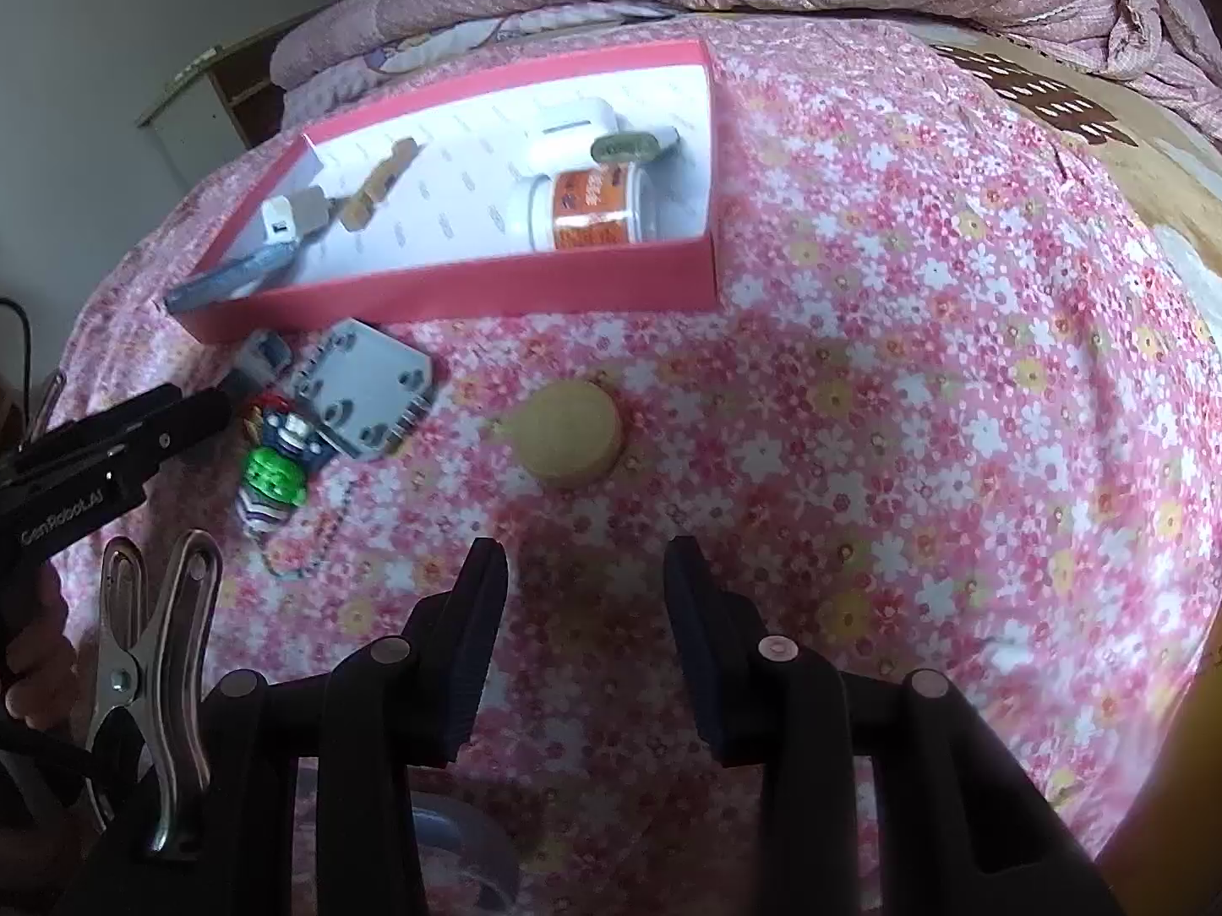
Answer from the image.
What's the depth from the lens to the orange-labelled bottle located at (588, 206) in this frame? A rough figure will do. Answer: That's 15 cm.
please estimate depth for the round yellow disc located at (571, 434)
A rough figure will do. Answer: That's 14 cm.
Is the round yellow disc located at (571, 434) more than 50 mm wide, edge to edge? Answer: Nope
